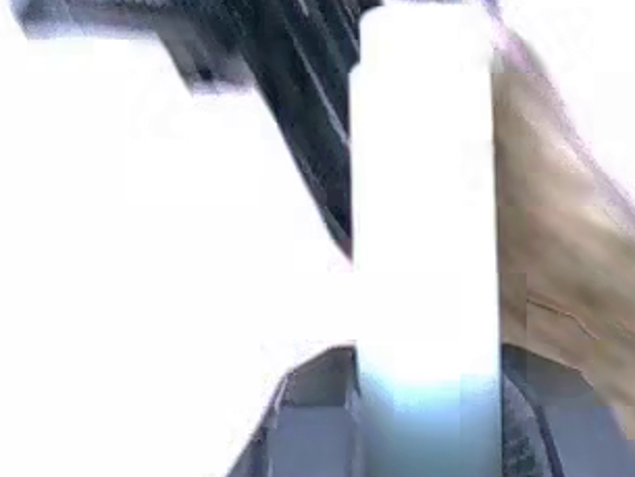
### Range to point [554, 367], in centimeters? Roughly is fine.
8 cm

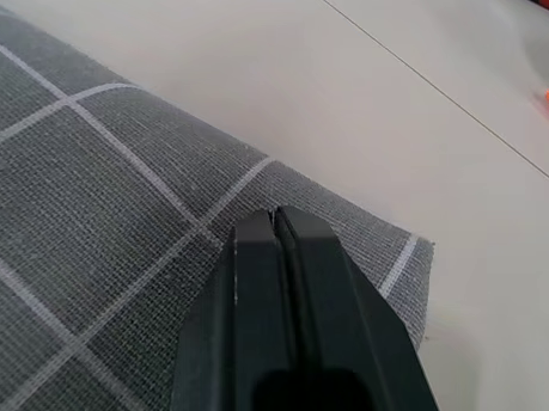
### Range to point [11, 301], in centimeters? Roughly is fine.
8 cm

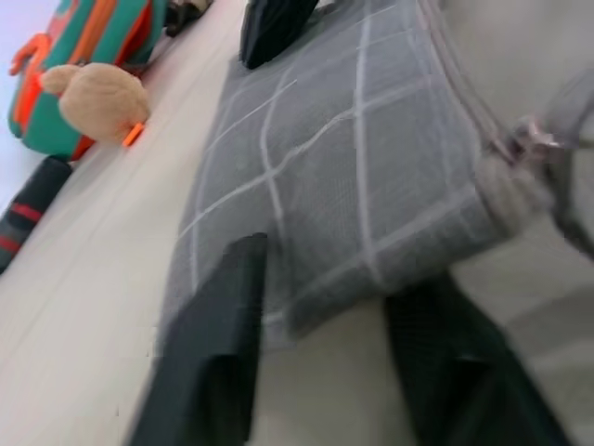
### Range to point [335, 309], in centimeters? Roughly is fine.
8 cm

